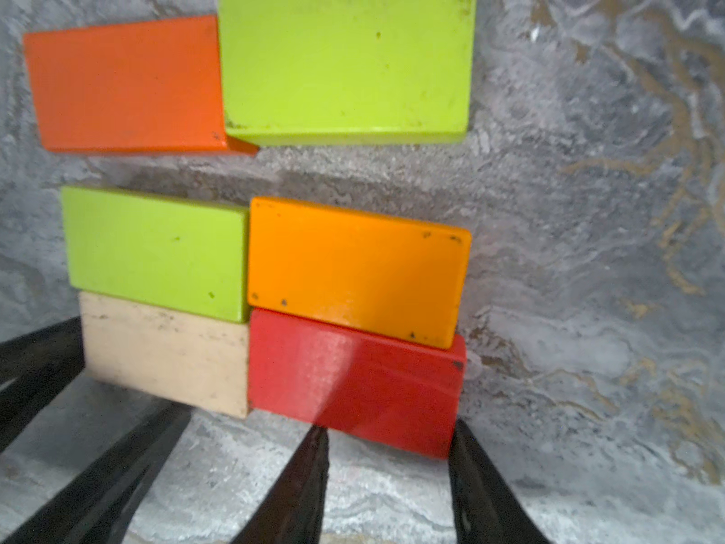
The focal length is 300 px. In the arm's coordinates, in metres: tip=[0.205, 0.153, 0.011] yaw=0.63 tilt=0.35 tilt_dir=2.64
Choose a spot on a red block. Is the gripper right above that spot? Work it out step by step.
Red block: at (355, 377)
Going straight down, the gripper lands at: (395, 428)
Offset right in the image ≈ -0.009 m
Offset up in the image ≈ 0.024 m
Image right, in the arm's axes = (cos(yaw), sin(yaw)) = (cos(0.63), sin(0.63)) = (0.808, 0.589)
Image up, in the arm's axes = (-sin(yaw), cos(yaw)) = (-0.589, 0.808)
Move = offset right × image right + offset up × image up = -0.009 × (0.808, 0.589) + 0.024 × (-0.589, 0.808) = (-0.021, 0.014) m
Target = tip + move = (0.205, 0.153) + (-0.021, 0.014) = (0.184, 0.167) m
Distance to move = √((-0.021)² + 0.014²) = 0.025 m
Lined up (within 0.02 m)? 0.025 ≥ 0.02, so no
